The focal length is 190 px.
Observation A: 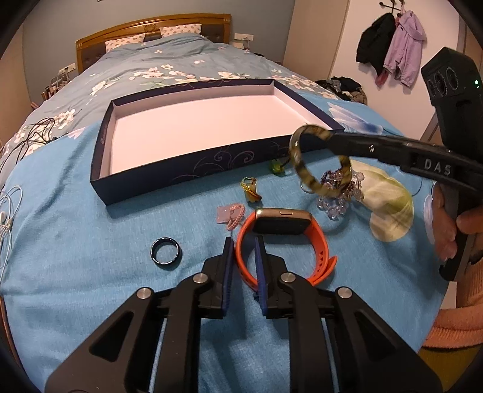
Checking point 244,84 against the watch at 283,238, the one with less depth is the watch at 283,238.
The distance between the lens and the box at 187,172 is 6.2in.
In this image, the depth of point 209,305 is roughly 2.5in.
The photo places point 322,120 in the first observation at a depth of 9.8in.
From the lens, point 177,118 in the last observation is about 9.1in away.
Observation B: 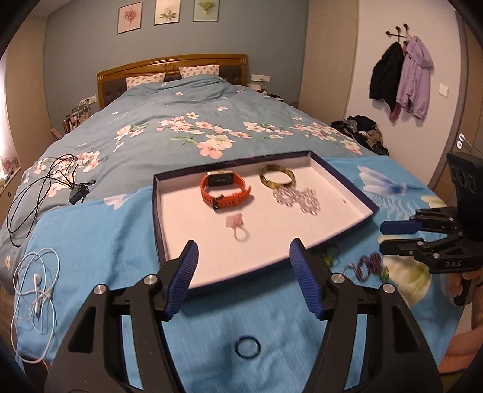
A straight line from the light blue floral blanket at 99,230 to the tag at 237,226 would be 7.7in long.
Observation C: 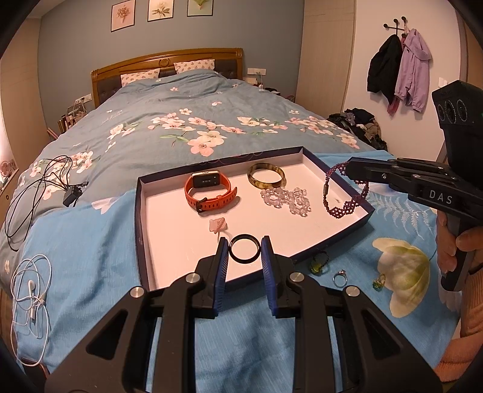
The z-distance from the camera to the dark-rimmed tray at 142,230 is 7.5in.
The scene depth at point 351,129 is 54.2in.
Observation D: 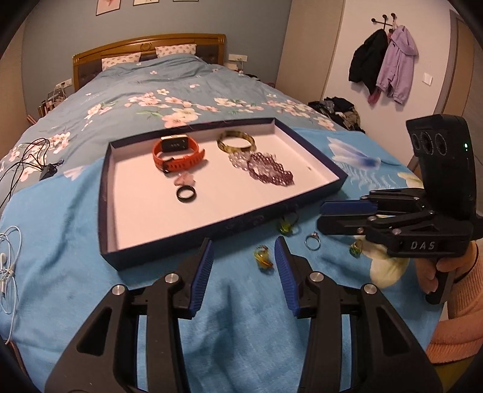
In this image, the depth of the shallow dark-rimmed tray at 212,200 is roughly 8.1in.
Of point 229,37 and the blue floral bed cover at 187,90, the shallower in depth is the blue floral bed cover at 187,90.
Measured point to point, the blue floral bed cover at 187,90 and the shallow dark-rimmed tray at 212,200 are 33.5in apart.
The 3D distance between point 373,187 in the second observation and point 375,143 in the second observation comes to 56.0in.
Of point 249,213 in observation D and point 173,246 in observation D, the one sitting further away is point 249,213 in observation D.
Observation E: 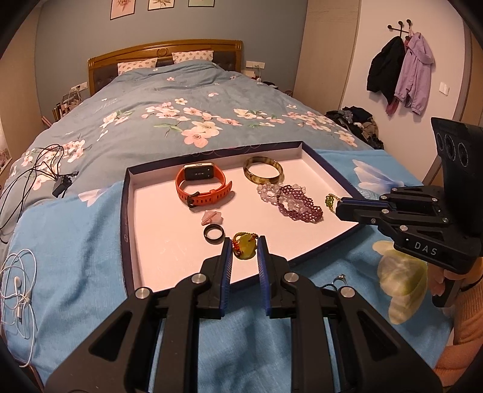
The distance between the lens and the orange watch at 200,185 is 9.9in.
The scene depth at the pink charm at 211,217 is 8.2in.
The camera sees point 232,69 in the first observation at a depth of 32.0in.
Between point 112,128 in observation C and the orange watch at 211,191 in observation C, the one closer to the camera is the orange watch at 211,191 in observation C.
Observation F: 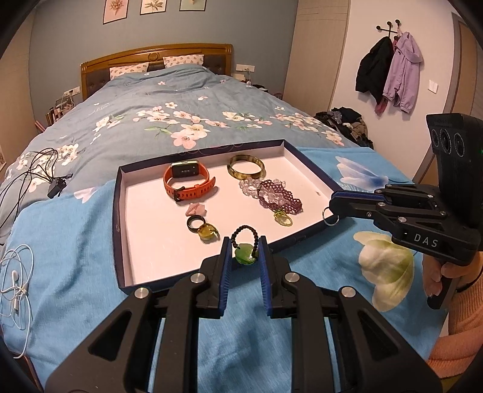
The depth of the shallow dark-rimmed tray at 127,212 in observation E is 7.1in.
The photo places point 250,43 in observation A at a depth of 70.8in.
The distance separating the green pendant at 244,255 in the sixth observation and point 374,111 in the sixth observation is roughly 72.3in.
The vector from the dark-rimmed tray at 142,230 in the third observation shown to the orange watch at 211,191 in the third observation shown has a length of 4.6in.
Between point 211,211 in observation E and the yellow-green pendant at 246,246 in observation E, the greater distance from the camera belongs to point 211,211 in observation E.
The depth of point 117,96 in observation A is 14.8in.
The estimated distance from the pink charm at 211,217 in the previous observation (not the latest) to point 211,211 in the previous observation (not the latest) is 0.3in.
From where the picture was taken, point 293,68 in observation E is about 82.7in away.
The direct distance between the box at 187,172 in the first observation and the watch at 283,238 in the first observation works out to 3.8in.
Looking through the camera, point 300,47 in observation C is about 74.0in away.
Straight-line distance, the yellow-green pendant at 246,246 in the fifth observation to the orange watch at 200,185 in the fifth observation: 5.9in.
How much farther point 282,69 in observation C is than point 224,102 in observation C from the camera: 40.8in.
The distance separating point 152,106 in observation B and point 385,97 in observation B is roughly 68.4in.
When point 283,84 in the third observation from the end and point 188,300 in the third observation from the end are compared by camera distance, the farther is point 283,84 in the third observation from the end.
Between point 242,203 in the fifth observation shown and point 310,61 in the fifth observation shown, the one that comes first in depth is point 242,203 in the fifth observation shown.
